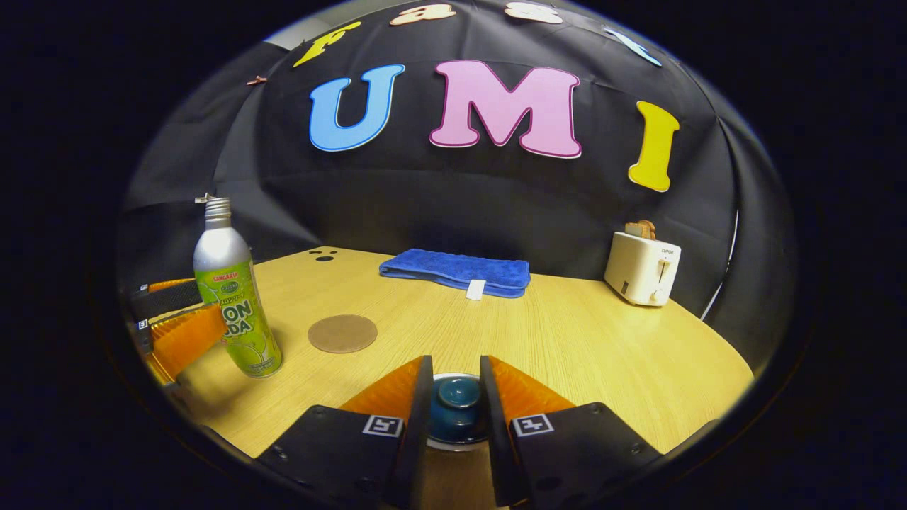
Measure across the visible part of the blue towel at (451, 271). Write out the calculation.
Real span ≈ 37.0 cm
Opposite edges: (381, 264), (528, 280)
Span in the image = √((528 − 381)² + (280 − 264)²) = 148 px
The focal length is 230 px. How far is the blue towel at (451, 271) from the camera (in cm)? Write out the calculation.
Depth = focal length × real span / span in the image = 230 × 37.0 / 148 = 57.5 cm
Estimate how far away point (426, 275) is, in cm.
54.9
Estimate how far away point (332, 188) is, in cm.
61.9
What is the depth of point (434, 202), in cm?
60.1
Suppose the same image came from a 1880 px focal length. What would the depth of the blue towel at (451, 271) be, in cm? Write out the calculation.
Depth = focal length × real span / span in the image = 1880 × 37.0 / 148 = 470.0 cm
